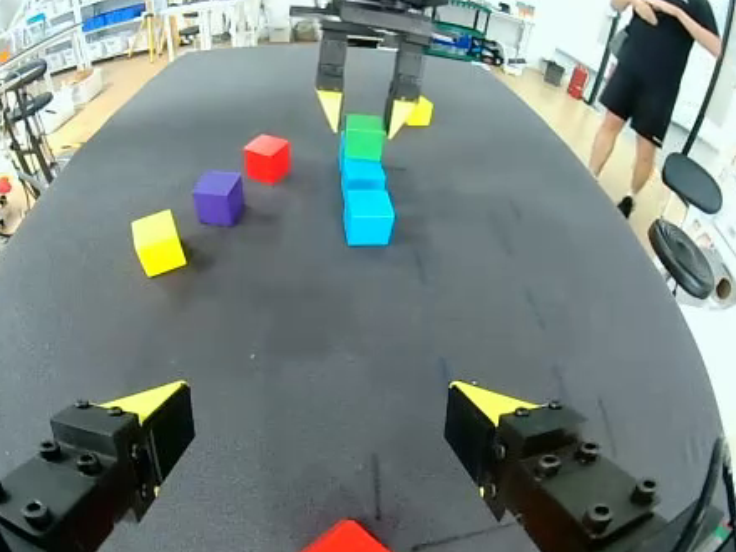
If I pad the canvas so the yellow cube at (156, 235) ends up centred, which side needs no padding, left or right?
right
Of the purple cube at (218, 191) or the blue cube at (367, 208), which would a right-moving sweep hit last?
the blue cube
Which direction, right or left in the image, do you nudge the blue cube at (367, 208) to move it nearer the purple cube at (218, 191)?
left
